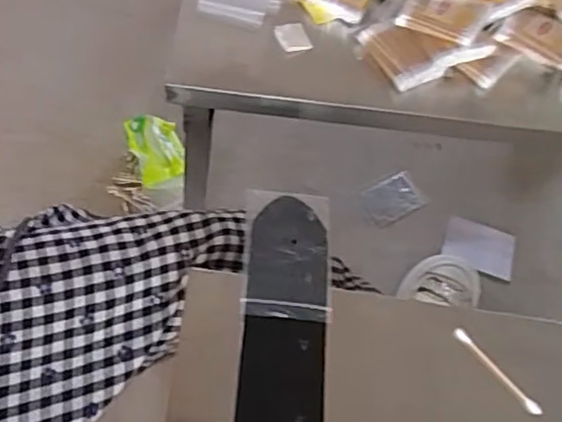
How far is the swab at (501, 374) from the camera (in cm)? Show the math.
Edge pixels: (454, 330), (541, 417)
True size: about 8.7 cm
Size in pixels = sqrt((541 - 454)^2 + (417 - 330)^2) = 123 px
Focal length: about 610 px
Depth = focal length * true size / size in pixels = 610 * 8.7 / 123 = 43.1 cm
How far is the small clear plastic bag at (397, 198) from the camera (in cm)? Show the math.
Edge pixels: (363, 216), (418, 187)
True size: about 10.5 cm
Size in pixels = sqrt((418 - 363)^2 + (216 - 187)^2) = 62 px
Depth = focal length * true size / size in pixels = 610 * 10.5 / 62 = 103.3 cm
